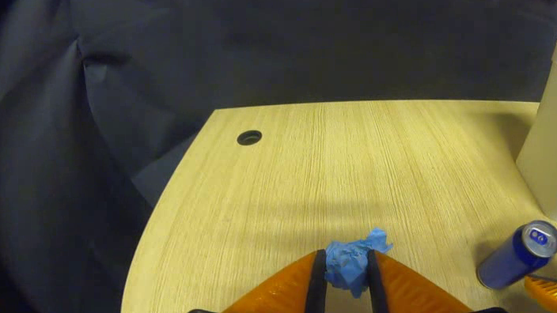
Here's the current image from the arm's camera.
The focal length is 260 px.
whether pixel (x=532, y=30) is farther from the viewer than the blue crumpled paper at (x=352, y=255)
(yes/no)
yes
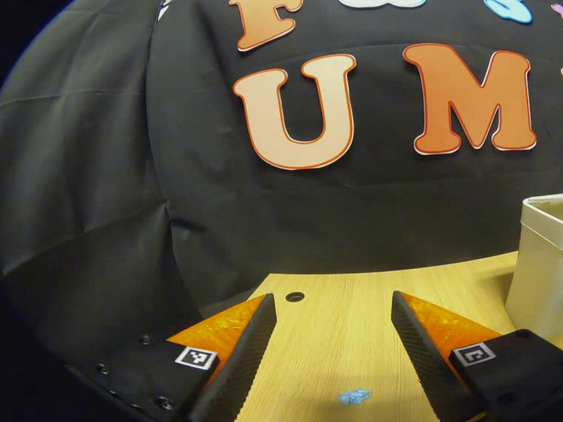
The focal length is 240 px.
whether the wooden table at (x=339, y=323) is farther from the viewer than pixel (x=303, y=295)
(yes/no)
no
